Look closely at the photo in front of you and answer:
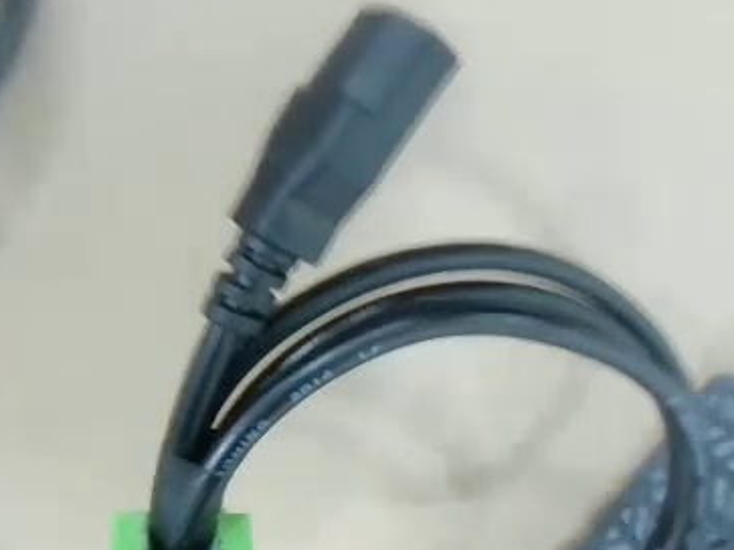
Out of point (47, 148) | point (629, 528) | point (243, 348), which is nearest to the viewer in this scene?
point (243, 348)

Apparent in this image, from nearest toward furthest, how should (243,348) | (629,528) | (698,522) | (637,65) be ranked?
(243,348), (637,65), (698,522), (629,528)

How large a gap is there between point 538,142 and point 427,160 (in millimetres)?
38

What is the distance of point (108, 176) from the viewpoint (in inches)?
8.47

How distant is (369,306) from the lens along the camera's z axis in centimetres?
12.2

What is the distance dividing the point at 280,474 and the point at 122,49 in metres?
0.15

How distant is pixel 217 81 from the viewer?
21.3cm

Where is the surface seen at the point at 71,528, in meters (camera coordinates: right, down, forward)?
(-0.113, 0.092, 0.249)

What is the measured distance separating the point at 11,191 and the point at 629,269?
213 mm

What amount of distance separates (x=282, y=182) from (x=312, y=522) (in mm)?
189

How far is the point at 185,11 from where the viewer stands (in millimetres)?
205

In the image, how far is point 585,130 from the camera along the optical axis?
23.7 cm

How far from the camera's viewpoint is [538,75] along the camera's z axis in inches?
8.98

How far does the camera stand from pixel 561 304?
0.431ft

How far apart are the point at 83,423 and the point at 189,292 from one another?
6.1 centimetres

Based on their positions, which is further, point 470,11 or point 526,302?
point 470,11

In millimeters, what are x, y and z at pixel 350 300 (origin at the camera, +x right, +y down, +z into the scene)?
(-3, 4, 123)

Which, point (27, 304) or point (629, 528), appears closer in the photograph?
point (27, 304)

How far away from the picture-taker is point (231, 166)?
22.2 cm

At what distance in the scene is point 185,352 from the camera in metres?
0.24

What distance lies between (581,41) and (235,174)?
11.9cm

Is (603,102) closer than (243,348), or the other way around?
(243,348)

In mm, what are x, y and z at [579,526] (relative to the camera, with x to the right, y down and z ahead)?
(91, 107, 292)
